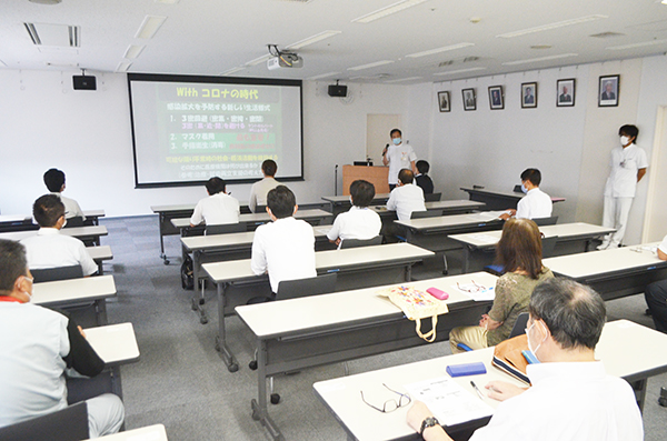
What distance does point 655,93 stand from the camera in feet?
21.1

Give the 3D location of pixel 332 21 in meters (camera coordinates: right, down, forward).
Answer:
(-0.01, -1.99, 4.55)

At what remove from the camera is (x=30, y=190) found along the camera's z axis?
8.29 m

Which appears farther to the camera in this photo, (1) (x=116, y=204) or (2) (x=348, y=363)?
(1) (x=116, y=204)

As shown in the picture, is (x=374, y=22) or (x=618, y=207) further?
(x=618, y=207)

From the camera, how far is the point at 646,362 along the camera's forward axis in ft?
6.66

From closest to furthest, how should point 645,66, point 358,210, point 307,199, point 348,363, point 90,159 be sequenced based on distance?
point 348,363, point 358,210, point 645,66, point 90,159, point 307,199

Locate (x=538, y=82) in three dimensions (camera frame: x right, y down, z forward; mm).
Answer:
(3670, -2467, 8133)

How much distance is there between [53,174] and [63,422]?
393 centimetres

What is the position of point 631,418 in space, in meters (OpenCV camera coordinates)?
(0.78, 0.52, 1.19)

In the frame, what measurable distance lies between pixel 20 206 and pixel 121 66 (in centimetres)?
322

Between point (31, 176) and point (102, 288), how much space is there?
676 centimetres

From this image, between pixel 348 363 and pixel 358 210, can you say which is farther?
pixel 358 210

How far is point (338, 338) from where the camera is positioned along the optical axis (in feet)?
8.62

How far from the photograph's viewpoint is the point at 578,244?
5.10 metres

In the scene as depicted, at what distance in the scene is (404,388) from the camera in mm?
1779

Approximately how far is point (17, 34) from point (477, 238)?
5.50 m

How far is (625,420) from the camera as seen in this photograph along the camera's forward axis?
1.18m

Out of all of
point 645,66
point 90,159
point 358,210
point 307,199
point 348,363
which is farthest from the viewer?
point 307,199

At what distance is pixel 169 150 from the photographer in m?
9.10

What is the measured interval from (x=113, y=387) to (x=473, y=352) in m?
1.72

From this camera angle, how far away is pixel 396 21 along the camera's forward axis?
14.9 feet

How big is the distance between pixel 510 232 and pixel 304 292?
1299mm
